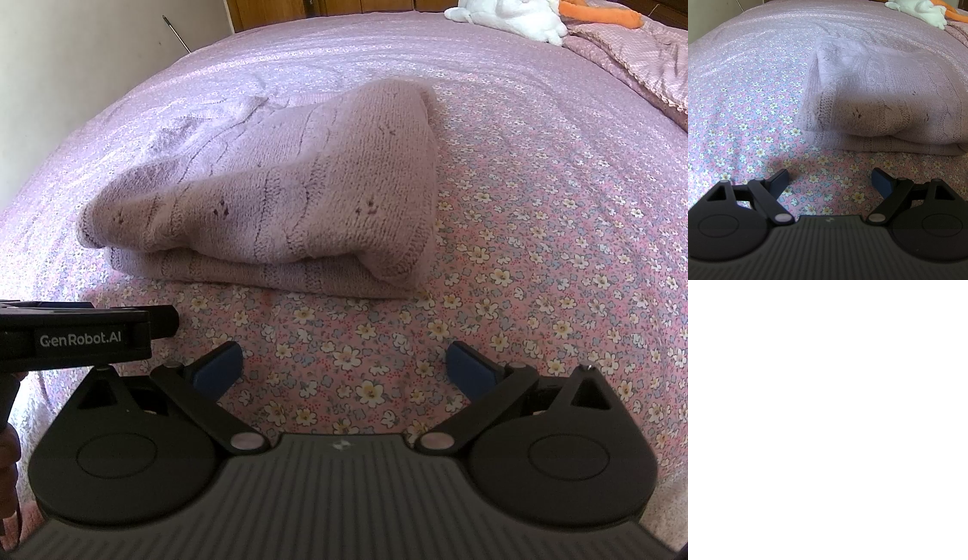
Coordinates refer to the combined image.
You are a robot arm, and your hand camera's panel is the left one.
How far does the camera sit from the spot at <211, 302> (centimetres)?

18.7 centimetres

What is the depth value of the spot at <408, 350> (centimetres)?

15.4 centimetres

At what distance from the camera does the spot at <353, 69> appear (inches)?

17.3 inches

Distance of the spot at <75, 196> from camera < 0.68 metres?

yes

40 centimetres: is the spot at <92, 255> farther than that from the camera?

no

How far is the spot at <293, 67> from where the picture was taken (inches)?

19.4 inches

